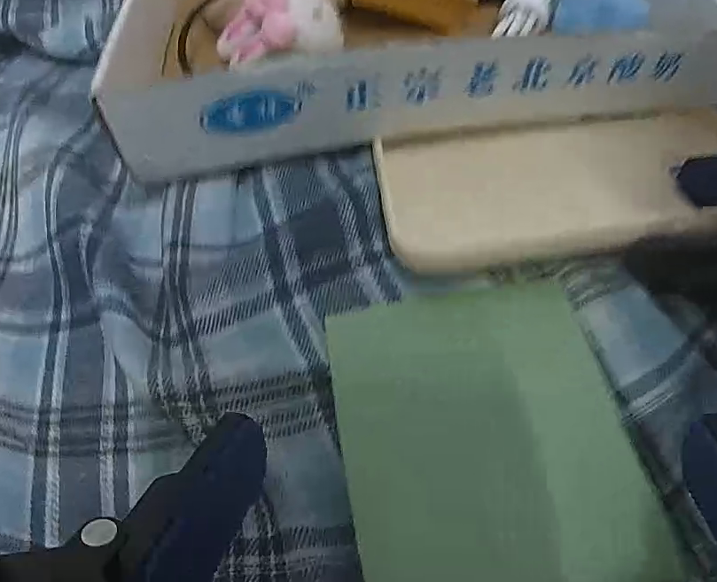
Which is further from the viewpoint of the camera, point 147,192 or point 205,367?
point 147,192

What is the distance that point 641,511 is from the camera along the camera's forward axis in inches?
4.30

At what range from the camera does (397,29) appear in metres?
0.22

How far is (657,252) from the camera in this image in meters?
0.14

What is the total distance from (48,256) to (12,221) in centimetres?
3.2

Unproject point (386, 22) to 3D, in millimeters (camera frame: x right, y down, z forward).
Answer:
(8, -118, 220)

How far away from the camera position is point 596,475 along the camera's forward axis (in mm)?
116

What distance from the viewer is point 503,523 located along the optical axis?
11.2 cm

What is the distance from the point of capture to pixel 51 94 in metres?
0.22

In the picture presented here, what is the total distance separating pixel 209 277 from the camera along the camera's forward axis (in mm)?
161

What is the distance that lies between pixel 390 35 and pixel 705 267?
0.531 feet

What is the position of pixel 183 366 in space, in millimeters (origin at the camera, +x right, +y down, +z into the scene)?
(-48, 20, 143)

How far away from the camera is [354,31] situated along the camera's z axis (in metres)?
0.22

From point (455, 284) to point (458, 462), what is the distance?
0.174 feet

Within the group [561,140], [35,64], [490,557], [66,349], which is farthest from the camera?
[35,64]

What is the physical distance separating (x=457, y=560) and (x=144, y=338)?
99 mm

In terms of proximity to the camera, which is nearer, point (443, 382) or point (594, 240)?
point (443, 382)

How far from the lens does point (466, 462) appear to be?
12.1 cm

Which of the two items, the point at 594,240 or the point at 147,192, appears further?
the point at 147,192

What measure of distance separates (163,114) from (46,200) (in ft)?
0.22

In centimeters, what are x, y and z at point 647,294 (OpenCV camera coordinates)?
(8.6, 0.2, 14.7)

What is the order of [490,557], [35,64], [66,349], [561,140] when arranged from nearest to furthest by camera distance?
1. [490,557]
2. [66,349]
3. [561,140]
4. [35,64]

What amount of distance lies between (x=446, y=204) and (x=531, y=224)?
0.03 m
